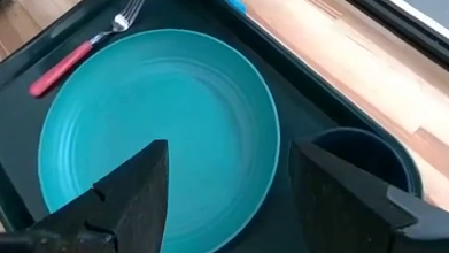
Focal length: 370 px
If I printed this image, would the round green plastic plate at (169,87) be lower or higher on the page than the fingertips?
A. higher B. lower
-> A
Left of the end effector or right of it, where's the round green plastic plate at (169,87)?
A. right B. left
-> B
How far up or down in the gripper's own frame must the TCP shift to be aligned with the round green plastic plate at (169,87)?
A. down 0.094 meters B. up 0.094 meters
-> A
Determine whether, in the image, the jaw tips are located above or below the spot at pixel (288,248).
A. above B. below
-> A
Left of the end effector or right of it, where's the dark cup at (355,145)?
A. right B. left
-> A
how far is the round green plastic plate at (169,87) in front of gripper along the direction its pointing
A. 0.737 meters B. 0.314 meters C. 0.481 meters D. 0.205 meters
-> B
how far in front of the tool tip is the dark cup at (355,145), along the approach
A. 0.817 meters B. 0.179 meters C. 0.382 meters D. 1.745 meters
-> B
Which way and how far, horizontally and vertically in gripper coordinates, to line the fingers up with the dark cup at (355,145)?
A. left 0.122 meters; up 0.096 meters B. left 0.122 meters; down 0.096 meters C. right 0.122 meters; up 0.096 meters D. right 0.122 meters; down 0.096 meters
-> D
